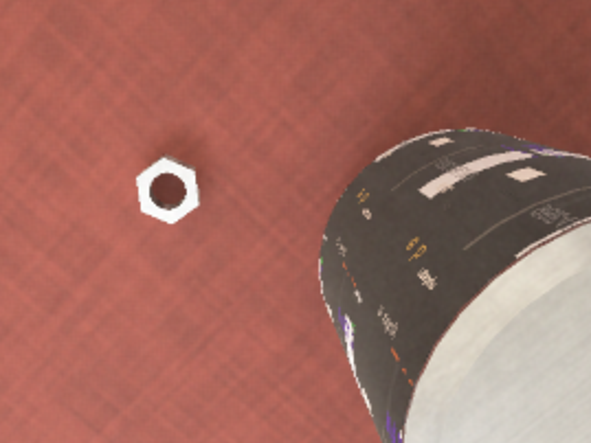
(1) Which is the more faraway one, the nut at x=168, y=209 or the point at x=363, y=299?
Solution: The nut at x=168, y=209.
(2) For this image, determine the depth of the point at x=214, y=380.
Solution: 21.5 cm.
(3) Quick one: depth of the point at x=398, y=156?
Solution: 18.8 cm.
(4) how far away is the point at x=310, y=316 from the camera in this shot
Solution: 21.4 cm.
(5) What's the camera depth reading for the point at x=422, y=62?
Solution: 20.1 cm.
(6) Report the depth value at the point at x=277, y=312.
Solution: 21.2 cm.
